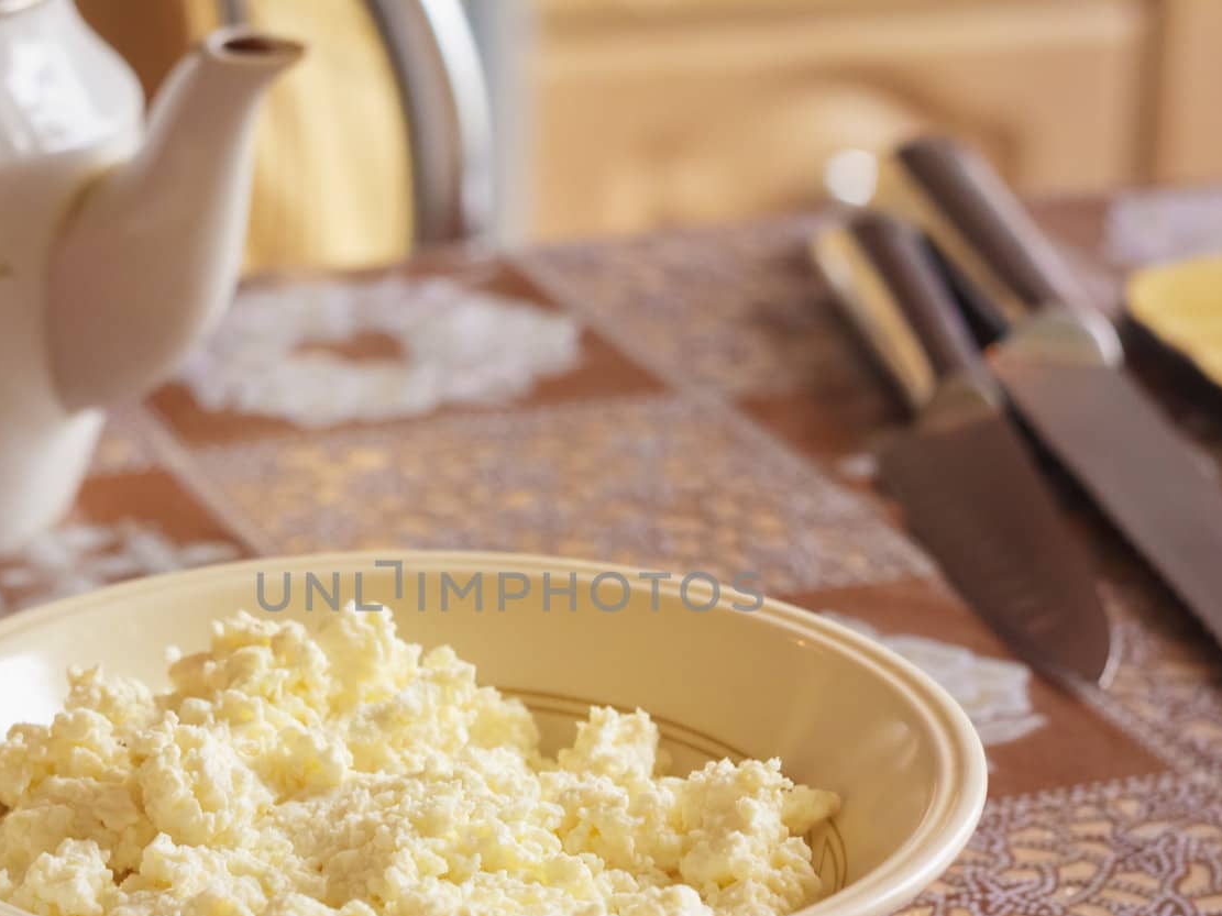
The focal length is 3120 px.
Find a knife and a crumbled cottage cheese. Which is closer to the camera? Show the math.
Knife: at (964, 456), depth: about 71.5 cm
Crumbled cottage cheese: at (378, 813), depth: about 49.8 cm
Comparison: 49.8 < 71.5
Answer: crumbled cottage cheese
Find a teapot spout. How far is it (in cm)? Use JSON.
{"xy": [160, 228], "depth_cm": 66.8}
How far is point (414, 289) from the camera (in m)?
0.852
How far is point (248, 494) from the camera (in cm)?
72.4
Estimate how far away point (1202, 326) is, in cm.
77.4
